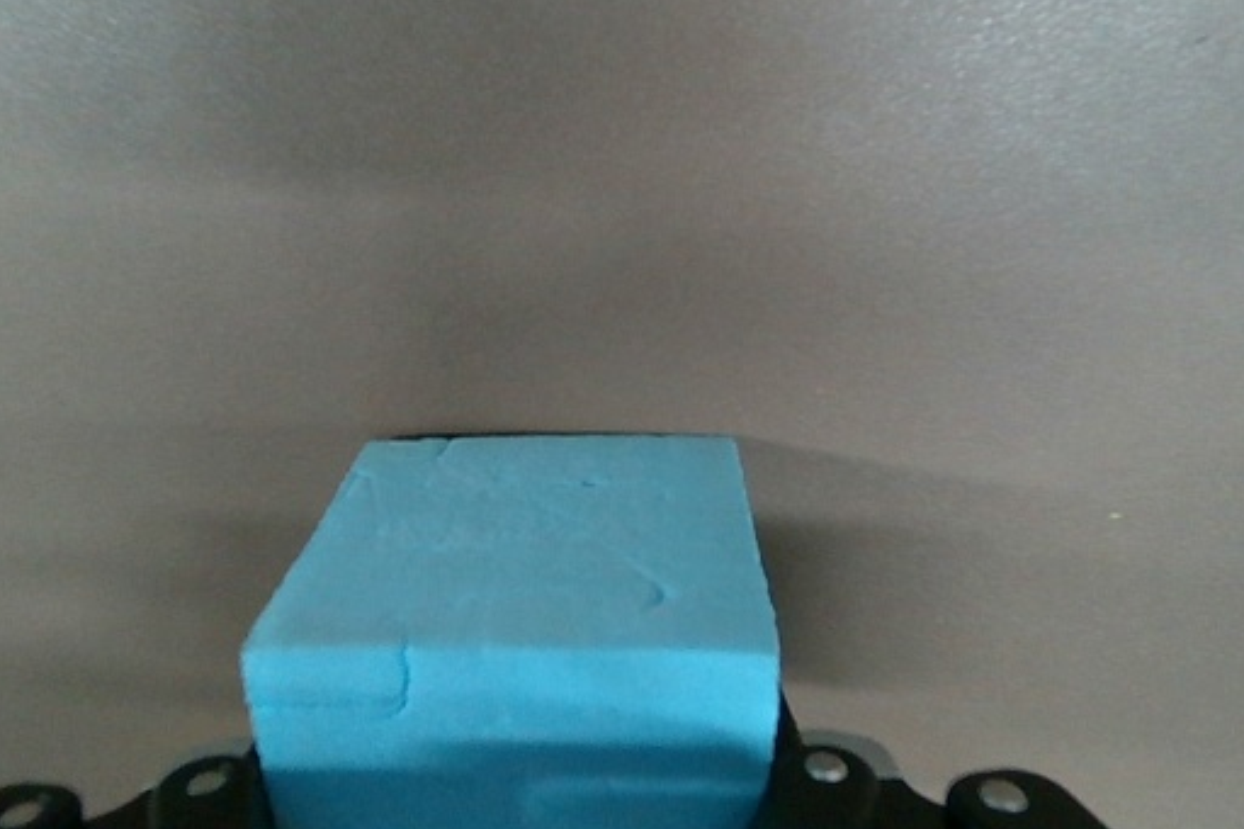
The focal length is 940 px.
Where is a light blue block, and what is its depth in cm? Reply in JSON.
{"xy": [513, 660], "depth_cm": 10.6}
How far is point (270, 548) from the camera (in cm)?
17.3
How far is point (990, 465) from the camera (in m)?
0.15
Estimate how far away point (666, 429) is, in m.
0.16
